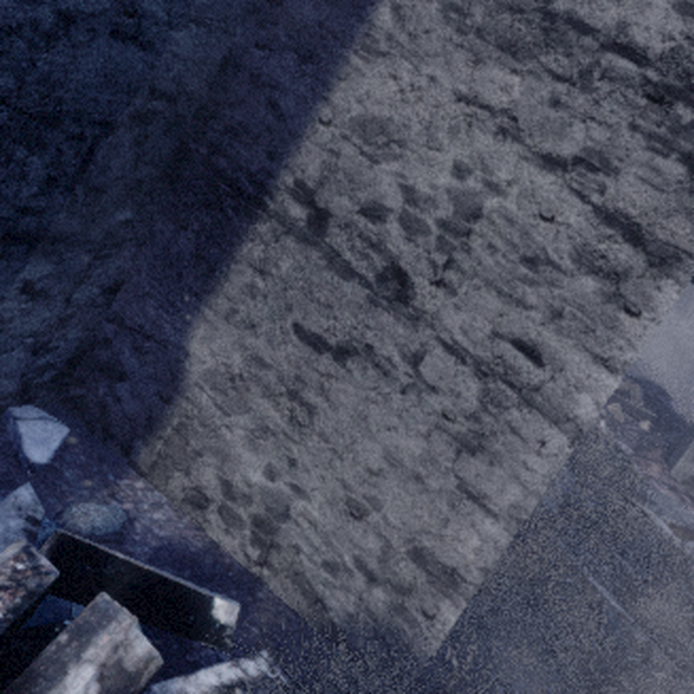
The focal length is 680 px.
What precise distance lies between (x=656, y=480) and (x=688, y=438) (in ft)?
3.83

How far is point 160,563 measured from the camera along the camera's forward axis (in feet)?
11.7

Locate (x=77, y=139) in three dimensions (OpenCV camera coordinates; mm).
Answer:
(-1184, -924, 2881)

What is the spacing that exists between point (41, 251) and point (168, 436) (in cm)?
129

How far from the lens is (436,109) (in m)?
3.23

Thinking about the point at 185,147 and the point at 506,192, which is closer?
the point at 506,192

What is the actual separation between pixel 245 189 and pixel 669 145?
2.12m

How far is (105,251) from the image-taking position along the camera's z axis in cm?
359

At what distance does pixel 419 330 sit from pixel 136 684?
1.85m

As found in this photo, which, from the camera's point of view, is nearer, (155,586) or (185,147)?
(155,586)

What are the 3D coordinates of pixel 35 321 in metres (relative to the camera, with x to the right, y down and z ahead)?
(-1.58, -0.15, 3.48)

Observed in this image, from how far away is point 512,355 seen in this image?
329 cm

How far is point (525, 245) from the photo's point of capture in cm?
319

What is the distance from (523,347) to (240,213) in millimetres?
1634

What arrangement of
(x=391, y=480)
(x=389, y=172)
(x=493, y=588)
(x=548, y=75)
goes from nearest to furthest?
(x=548, y=75)
(x=389, y=172)
(x=391, y=480)
(x=493, y=588)

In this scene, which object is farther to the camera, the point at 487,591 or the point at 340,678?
the point at 487,591

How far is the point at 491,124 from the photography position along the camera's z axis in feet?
10.4

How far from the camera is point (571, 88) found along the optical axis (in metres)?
3.02

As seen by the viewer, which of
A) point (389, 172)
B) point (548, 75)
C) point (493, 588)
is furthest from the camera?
point (493, 588)

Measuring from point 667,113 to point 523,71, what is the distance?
0.68 metres

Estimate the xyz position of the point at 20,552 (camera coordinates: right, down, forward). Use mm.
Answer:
(-1125, 679, 2516)

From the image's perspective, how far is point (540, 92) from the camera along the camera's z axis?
306cm

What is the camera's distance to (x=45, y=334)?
11.9 feet
